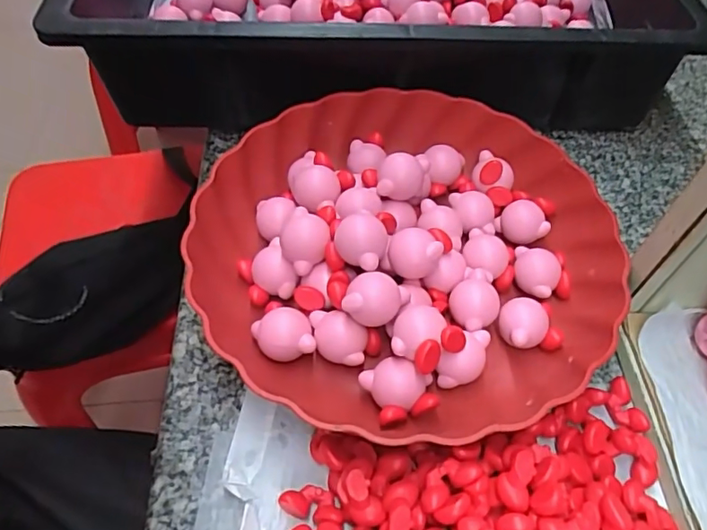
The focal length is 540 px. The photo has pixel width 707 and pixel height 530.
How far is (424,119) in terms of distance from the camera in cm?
37.2

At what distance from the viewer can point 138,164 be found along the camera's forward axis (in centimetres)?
73.5

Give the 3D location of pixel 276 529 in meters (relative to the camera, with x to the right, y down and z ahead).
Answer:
(-0.035, 0.125, 0.258)

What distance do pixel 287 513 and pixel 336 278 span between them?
119 mm

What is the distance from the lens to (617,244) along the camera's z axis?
30.5cm

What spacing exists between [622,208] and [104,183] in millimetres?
631

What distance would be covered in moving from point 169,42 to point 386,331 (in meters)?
0.22

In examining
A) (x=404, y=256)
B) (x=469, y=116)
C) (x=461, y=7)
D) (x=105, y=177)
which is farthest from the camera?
(x=105, y=177)

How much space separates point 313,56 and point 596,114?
229 millimetres

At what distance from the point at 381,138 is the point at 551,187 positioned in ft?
0.40

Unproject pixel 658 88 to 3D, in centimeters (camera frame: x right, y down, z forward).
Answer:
(23.3, -13.5, 38.7)

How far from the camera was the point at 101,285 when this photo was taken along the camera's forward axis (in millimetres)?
593

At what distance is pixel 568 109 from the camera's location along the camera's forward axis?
0.41 meters

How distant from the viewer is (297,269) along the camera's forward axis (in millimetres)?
304

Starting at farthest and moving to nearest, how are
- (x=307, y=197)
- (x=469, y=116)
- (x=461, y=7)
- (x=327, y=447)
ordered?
(x=461, y=7), (x=469, y=116), (x=307, y=197), (x=327, y=447)

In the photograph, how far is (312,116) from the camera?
36.4 cm

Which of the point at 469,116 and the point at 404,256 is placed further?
the point at 469,116

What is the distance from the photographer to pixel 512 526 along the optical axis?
0.724 feet

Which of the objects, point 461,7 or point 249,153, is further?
point 461,7

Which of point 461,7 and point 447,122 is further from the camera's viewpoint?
point 461,7

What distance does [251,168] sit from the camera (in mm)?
350

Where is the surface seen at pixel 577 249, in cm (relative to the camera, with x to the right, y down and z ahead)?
(14.4, -1.0, 32.9)

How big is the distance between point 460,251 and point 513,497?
0.486 feet
